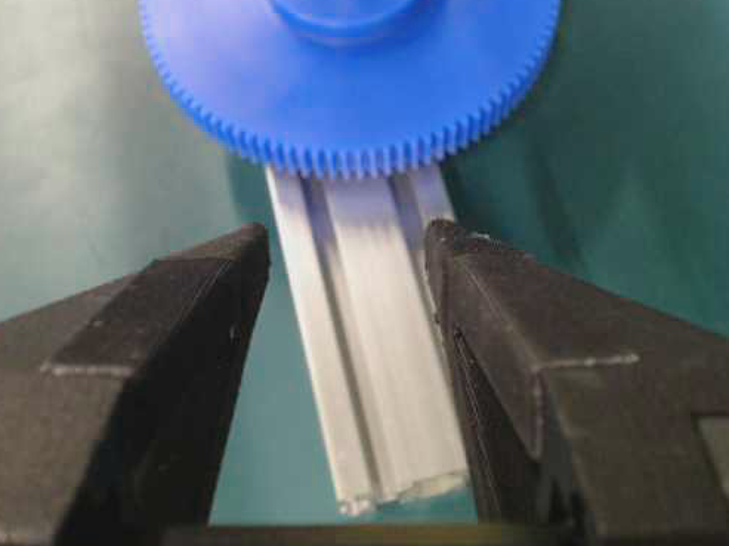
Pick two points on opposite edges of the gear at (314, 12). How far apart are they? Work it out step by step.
Real size ≈ 14.5 cm
Opposite edges: (141, 12), (558, 12)
Apparent size = 558 − 141 = 417 px
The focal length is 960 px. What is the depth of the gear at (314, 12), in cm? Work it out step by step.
Depth = focal length × real size ÷ apparent size = 960 × 14.5 ÷ 417 = 33.4 cm
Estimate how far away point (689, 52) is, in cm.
37.7
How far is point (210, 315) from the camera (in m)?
0.122
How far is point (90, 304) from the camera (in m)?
0.107
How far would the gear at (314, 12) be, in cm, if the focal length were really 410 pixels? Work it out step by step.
Depth = focal length × real size ÷ apparent size = 410 × 14.5 ÷ 417 = 14.3 cm
